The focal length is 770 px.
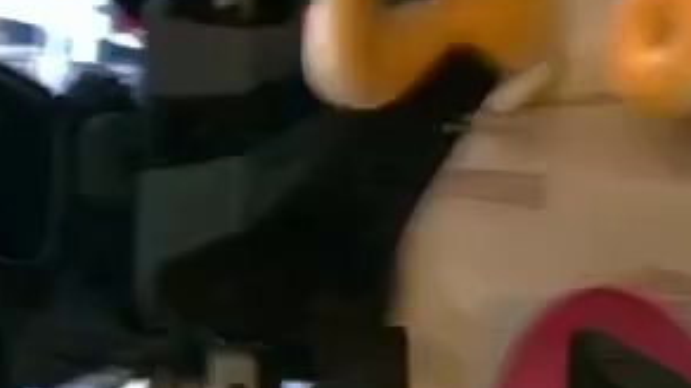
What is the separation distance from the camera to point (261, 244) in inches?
6.20

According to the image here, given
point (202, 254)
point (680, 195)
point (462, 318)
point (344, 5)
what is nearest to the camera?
point (344, 5)

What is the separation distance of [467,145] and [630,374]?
0.526 m

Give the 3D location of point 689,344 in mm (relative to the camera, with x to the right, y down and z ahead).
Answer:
(155, 68, 330)

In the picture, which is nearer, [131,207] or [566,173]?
[131,207]

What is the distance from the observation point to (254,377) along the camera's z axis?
0.558 ft

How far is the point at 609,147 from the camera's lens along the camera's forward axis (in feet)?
1.427

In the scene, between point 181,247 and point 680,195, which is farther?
point 680,195

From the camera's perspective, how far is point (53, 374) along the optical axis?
0.748ft

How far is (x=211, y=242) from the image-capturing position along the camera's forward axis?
0.155 m

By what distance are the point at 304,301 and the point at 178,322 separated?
0.026m

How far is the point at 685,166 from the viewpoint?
377mm

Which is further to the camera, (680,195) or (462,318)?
(462,318)

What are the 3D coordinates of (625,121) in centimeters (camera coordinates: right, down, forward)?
(15.9, -4.1, 42.6)

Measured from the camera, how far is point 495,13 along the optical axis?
5.05 inches

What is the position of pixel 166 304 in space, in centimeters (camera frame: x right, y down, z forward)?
(-3.5, 2.2, 15.9)

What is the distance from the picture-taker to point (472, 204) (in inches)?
22.70

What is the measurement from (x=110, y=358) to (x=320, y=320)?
7.3 centimetres

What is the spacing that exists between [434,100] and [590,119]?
347mm

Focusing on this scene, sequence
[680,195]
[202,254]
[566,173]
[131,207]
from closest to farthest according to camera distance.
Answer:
[202,254], [131,207], [680,195], [566,173]

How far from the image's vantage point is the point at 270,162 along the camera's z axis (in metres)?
0.155

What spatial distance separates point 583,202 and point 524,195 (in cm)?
6.7

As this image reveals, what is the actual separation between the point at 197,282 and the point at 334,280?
30mm
